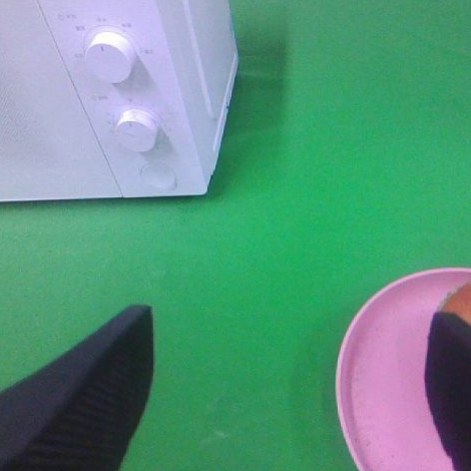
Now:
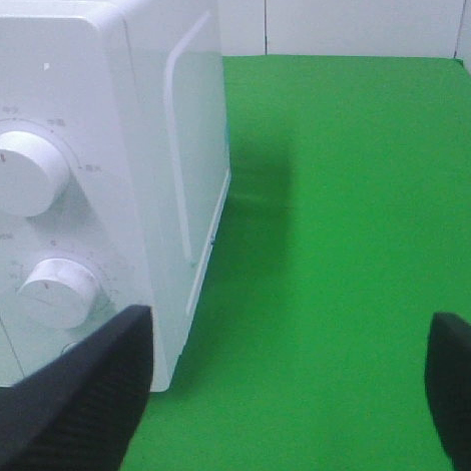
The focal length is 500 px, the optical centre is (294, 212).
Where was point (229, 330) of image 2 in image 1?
[243, 162]
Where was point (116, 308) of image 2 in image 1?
[170, 139]
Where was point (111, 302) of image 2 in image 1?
[167, 136]
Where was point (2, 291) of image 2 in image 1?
[103, 133]
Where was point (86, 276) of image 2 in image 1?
[151, 119]
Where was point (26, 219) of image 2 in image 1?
[114, 85]
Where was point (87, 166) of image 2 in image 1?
[146, 51]
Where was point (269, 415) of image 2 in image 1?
[269, 205]
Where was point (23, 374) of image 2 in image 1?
[120, 187]
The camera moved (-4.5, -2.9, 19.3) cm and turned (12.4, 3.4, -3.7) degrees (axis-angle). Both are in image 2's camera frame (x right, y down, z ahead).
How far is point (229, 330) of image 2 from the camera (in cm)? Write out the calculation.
In image 1: (243, 162)
Lens distortion: small
Without the rotation = (243, 162) rotated by (-12.4, -3.4, 3.7) degrees = (212, 266)
Shift in y = 266 - 330 = -64 px
Pixels from centre = 266 - 212 = 54 px
Depth = (focal length * move down - pixels from centre * move ahead) / shift = (500 * (-2.9) - 54 * 19.3) / (-64) = (-1450 - 1042.2) / (-64) = -2492.2 / (-64) = 38.9 cm
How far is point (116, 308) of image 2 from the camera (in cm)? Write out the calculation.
In image 1: (170, 139)
Lens distortion: small
Without the rotation = (170, 139) rotated by (-12.4, -3.4, 3.7) degrees = (141, 239)
Shift in y = 239 - 308 = -69 px
Pixels from centre = 239 - 212 = 27 px
Depth = (focal length * move down - pixels from centre * move ahead) / shift = (500 * (-2.9) - 27 * 19.3) / (-69) = (-1450 - 521.1) / (-69) = -1971.1 / (-69) = 28.6 cm
